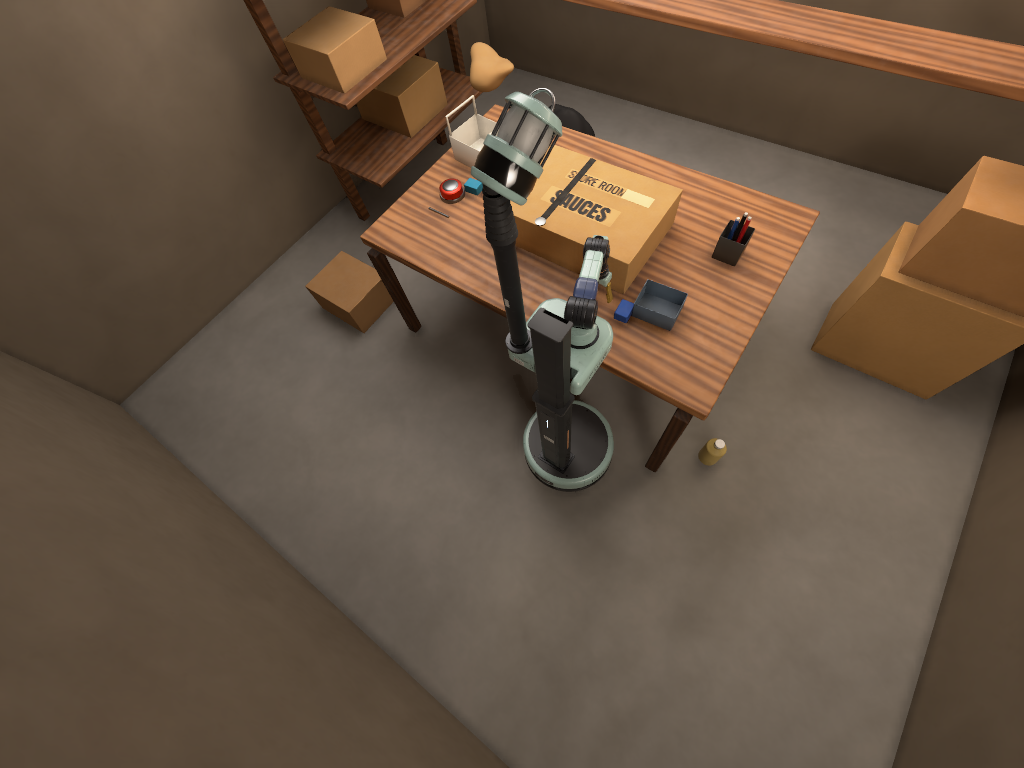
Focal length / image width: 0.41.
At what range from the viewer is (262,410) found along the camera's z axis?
101.27 inches

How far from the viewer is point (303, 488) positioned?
2.336m

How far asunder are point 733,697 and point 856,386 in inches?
62.25

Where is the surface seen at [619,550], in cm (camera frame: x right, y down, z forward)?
(49.0, 75.9, 204.3)

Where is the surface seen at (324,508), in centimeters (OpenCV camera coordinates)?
(-95.2, 63.2, 227.6)

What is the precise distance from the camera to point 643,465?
220.3cm

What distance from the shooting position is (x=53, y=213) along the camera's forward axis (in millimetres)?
2049

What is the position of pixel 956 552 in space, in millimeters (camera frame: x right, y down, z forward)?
(1878, 712, 1894)

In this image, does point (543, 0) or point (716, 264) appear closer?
point (716, 264)

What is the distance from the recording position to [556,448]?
1789mm

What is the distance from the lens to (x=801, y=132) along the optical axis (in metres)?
2.942

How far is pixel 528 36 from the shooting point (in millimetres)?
3525

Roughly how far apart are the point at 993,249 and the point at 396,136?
284.9cm

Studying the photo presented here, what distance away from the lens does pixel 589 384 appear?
2428 millimetres

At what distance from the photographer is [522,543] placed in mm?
2100

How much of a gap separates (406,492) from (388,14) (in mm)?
2610

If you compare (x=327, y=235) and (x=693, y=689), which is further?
(x=327, y=235)

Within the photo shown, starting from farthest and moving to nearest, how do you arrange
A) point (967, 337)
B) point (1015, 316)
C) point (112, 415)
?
point (112, 415) > point (967, 337) > point (1015, 316)

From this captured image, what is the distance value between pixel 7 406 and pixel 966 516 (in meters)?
3.860

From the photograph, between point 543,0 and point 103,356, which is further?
point 543,0

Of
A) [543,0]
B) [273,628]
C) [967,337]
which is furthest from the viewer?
[543,0]

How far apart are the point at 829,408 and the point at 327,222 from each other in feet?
10.889

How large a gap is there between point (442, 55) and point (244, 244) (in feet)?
6.831
